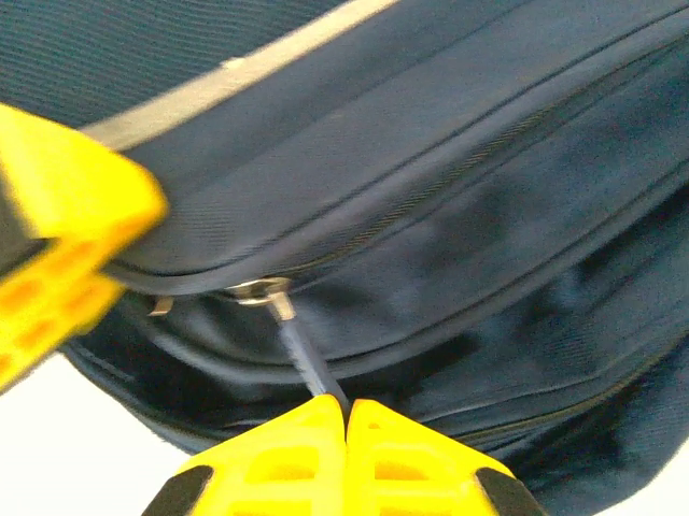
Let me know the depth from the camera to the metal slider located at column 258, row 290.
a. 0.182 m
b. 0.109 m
b
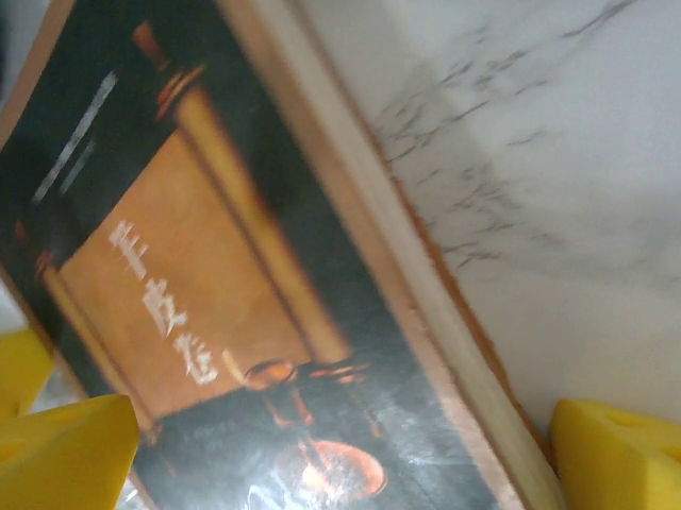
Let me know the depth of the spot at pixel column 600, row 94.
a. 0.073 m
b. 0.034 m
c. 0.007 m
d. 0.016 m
a
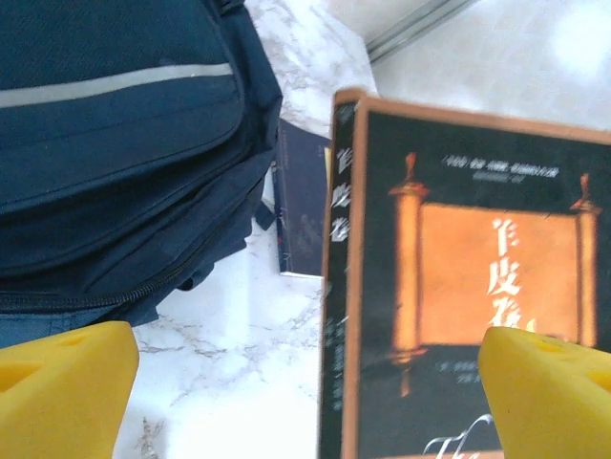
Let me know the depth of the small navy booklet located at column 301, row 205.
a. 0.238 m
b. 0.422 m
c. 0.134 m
b
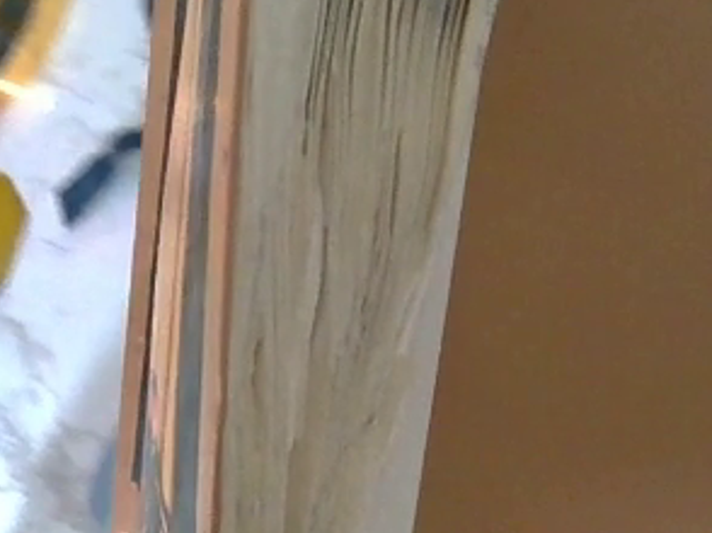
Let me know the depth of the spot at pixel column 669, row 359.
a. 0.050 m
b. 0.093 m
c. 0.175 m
c
